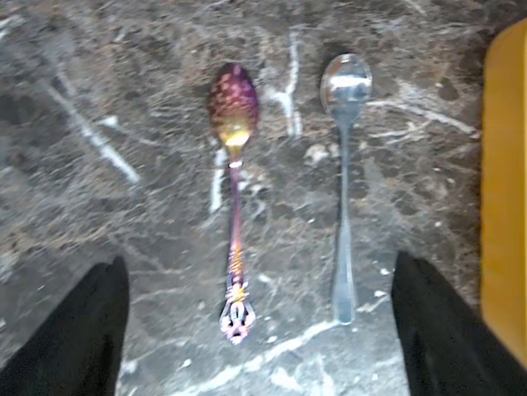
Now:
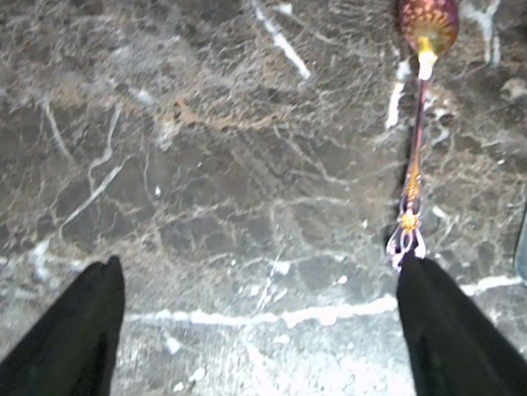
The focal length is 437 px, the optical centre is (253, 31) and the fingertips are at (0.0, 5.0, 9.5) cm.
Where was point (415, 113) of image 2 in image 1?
[233, 194]
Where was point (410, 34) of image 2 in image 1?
[222, 124]
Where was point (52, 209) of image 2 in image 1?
out of view
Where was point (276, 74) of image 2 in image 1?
[107, 184]
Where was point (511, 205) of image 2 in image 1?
[324, 257]
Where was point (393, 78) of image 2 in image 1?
[212, 165]
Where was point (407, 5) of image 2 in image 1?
[219, 95]
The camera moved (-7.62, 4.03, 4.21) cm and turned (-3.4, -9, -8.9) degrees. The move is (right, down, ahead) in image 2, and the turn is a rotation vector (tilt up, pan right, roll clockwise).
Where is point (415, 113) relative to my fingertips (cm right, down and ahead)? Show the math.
Same point in image 1: (233, 194)
Lens distortion: small
Without the rotation = (233, 194) rotated by (3.4, 9, 8.9) degrees = (279, 166)
Parallax in x = 279 - 415 = -136 px
Pixels from centre = 279 - 253 = 26 px
Depth = (focal length · move right - pixels from centre · move ahead) / parallax = (437 · (-7.62) - 26 · 4.21) / (-136) = (-3329.94 - 109.46) / (-136) = -3439.4 / (-136) = 25.3 cm
Right of the camera ≈ 9.4 cm
Down from the camera ≈ 4.5 cm
From the fingertips = (right, down, depth) - fingertips = (9.4, 4.5, 25.3) - (0.0, 5.0, 9.5) = (9.4, -0.5, 15.8) cm
Between the fingers? no
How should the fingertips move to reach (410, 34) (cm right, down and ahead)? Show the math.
Same point in image 1: (222, 124)
Lens distortion: small
Without the rotation = (222, 124) rotated by (3.4, 9, 8.9) degrees = (279, 97)
Parallax in x = 279 - 410 = -131 px
Pixels from centre = 279 - 253 = 26 px
Depth = (focal length · move right - pixels from centre · move ahead) / parallax = (437 · (-7.62) - 26 · 4.21) / (-131) = (-3329.94 - 109.46) / (-131) = -3439.4 / (-131) = 26.3 cm
Right of the camera = (x - centre x) · depth / focal length = (410 - 253) · 26.3 / 437 = 9.4 cm
Down from the camera = (y - centre y) · depth / focal length = (34 - 31) · 26.3 / 437 = 0.2 cm
From the fingertips = (right, down, depth) - fingertips = (9.4, 0.2, 26.3) - (0.0, 5.0, 9.5) = (9.4, -4.8, 16.8) cm
Between the fingers? no
